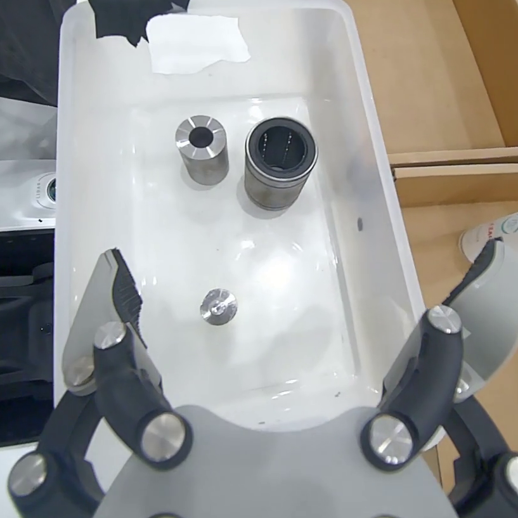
> What width must the gripper clear to close on the plug at [218, 307] (centimeters)? Leave out the unit.
2.4
> Estimate the bushing at [203, 151]'s real width, not how big it looks in the image. Give it in centimeters. Leave out the unit.
3.5
> ok so the bin at [61, 174] and the bushing at [203, 151], which one is further away from the camera in this shot
bushing
> How long would the bushing at [203, 151] be if I held it up to a ruler (centimeters)? Leave out the unit.
5.9
